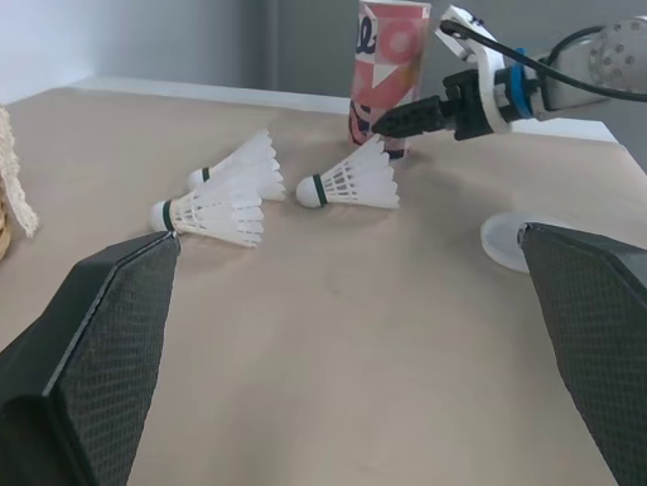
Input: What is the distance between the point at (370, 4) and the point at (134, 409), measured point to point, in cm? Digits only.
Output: 45.1
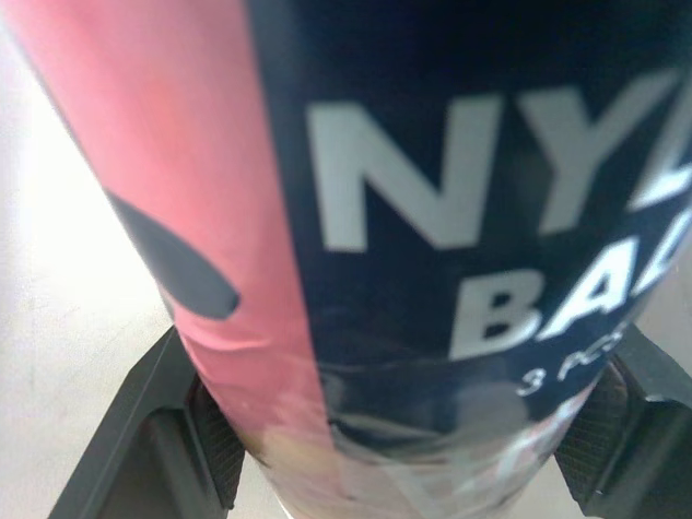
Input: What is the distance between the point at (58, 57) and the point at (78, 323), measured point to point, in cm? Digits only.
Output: 8.7
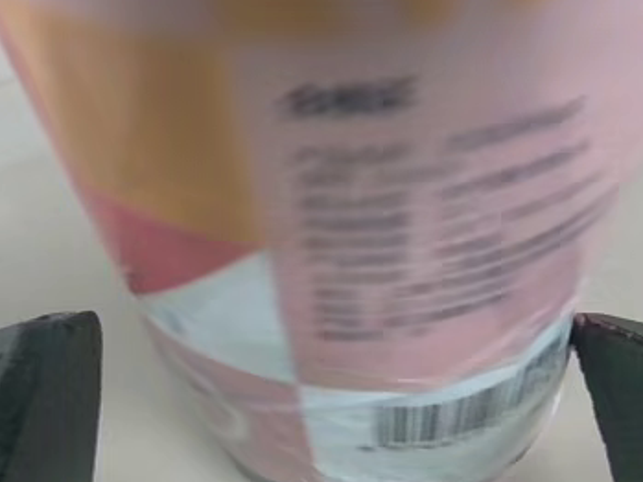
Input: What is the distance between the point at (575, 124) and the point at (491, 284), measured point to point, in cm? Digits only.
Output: 1.6
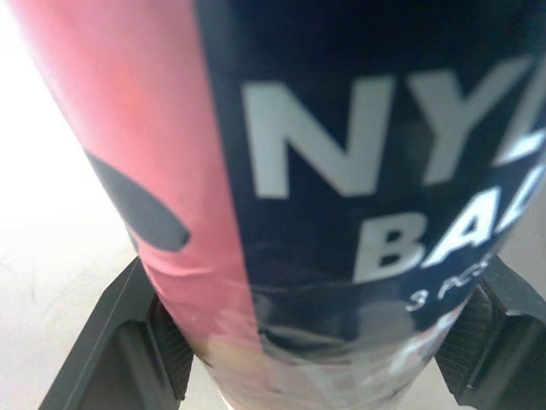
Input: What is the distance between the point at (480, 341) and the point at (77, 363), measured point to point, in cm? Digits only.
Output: 7.1
